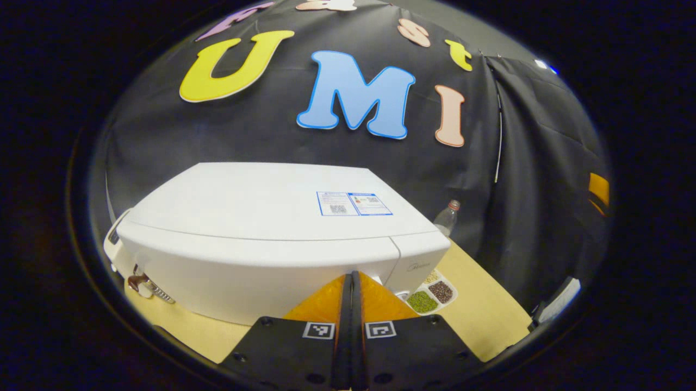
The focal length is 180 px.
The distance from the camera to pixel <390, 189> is 11.4 in.
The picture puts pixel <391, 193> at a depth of 10.9 in.
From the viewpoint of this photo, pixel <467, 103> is 21.3 in away.
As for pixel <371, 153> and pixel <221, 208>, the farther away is pixel <371, 153>.
